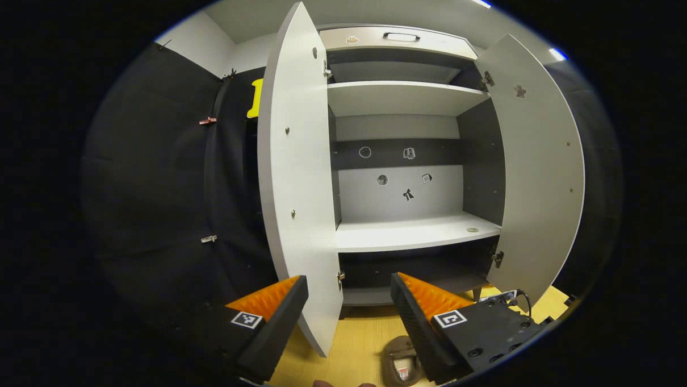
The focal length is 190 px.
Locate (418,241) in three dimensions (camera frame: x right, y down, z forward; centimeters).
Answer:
(18.4, 13.7, 40.9)

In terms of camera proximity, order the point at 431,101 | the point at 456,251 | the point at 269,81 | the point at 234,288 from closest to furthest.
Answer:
the point at 269,81, the point at 431,101, the point at 456,251, the point at 234,288

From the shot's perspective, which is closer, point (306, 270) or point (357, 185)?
point (306, 270)

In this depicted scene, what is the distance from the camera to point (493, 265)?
0.349 meters

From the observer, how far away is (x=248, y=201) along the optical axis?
2.906 feet

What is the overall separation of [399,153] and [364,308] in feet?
2.181

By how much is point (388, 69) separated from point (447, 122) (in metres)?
0.344

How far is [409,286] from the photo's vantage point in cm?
11.4

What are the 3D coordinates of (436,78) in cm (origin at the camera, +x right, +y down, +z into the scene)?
(36.2, -51.3, 50.2)

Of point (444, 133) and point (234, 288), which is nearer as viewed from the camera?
point (444, 133)

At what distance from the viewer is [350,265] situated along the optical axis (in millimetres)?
634

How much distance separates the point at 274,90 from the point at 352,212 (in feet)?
1.963

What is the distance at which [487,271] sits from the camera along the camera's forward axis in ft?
1.214

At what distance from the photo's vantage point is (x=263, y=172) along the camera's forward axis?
0.502ft

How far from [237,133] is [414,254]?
3.628ft

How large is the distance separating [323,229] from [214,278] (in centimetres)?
90.7

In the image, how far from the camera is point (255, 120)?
2.822ft

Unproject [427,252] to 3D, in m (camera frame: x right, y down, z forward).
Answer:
(0.334, 0.268, 0.639)

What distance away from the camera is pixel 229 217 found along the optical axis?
849 millimetres

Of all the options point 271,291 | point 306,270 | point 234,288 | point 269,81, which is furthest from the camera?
point 234,288

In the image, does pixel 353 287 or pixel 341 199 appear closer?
pixel 353 287

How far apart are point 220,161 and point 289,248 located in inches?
36.41

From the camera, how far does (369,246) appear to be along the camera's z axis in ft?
1.362
